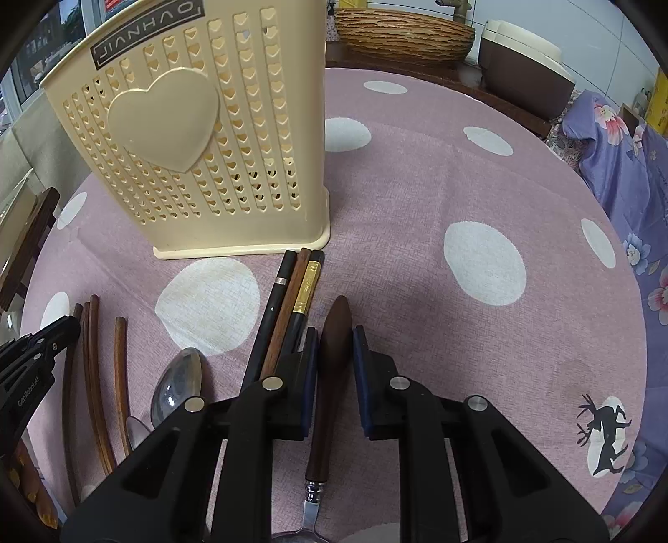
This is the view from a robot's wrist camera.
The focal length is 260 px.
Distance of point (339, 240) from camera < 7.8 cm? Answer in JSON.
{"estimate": false}

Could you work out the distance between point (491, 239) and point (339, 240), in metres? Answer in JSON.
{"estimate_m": 0.112}

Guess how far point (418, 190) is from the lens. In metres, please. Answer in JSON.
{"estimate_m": 0.187}

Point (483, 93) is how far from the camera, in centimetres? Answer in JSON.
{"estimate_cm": 37.1}

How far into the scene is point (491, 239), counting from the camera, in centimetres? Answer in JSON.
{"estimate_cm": 16.2}

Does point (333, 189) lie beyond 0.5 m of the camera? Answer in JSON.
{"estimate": false}

